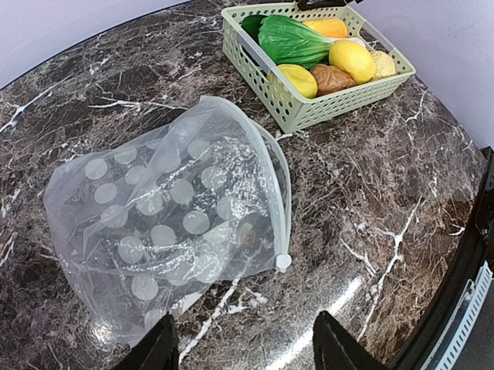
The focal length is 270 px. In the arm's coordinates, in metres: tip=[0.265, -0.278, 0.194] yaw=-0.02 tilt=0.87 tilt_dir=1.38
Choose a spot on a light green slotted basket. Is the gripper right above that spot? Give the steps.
Light green slotted basket: at (296, 112)
Going straight down, the gripper lands at: (213, 309)
Gap right in the image ≈ 0.089 m
Gap up in the image ≈ 0.219 m
Image right, in the arm's axes = (cos(yaw), sin(yaw)) = (cos(-0.02), sin(-0.02)) = (1.000, -0.020)
Image up, in the arm's axes = (-sin(yaw), cos(yaw)) = (0.020, 1.000)
Move = gap right * image right + gap up * image up = 0.089 * (1.000, -0.020) + 0.219 * (0.020, 1.000) = (0.093, 0.217) m
New position = tip + move = (0.265, -0.278) + (0.093, 0.217) = (0.358, -0.061) m
Length of the move = sqrt(0.093^2 + 0.217^2) = 0.236 m
Lined up (within 0.02 m)? 0.236 >= 0.02, so no
